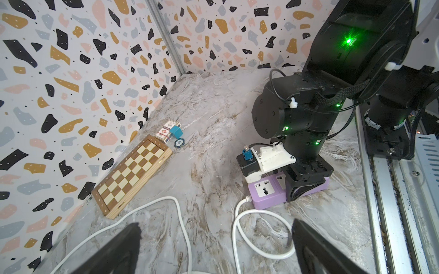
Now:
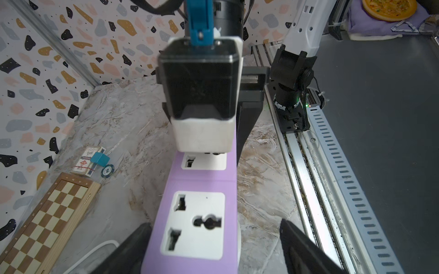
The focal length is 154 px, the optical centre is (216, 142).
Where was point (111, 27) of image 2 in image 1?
[209, 25]
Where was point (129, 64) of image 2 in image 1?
[214, 58]
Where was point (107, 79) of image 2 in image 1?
[192, 69]
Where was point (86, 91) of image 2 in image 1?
[175, 76]
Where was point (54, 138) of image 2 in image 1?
[147, 108]
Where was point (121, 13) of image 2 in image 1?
[220, 13]
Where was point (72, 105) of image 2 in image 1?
[163, 86]
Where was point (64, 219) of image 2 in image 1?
[144, 169]
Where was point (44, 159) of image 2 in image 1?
[138, 122]
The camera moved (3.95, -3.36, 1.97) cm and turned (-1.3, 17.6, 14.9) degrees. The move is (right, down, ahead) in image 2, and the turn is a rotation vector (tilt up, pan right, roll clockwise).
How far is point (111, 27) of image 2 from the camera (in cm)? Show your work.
Same point in image 1: (209, 25)
Lens distortion: small, but non-square pixels can throw off triangulation
Estimated depth ≈ 56.2 cm
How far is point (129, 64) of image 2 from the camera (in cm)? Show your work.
Same point in image 1: (214, 58)
Lens distortion: small, but non-square pixels can throw off triangulation
Estimated depth ≈ 66.6 cm
